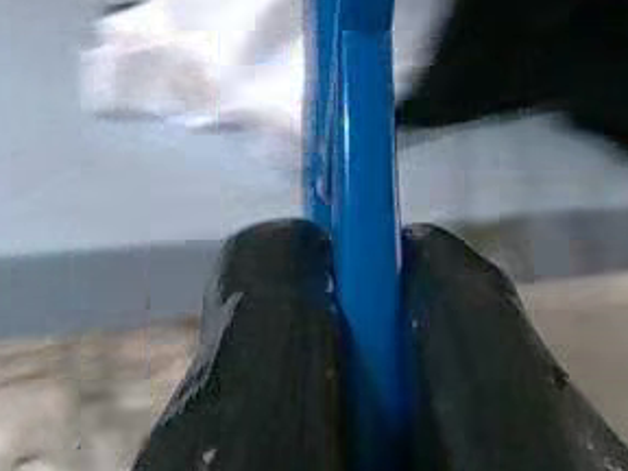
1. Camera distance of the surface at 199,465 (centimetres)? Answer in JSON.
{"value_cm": 6.1}
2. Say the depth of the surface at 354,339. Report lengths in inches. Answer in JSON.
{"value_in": 3.0}
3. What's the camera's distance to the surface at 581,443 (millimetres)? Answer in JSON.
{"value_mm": 63}
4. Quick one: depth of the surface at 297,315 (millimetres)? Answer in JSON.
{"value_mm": 73}
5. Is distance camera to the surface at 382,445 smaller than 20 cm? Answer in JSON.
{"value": true}
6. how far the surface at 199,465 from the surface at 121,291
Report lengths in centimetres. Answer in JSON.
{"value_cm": 32.7}
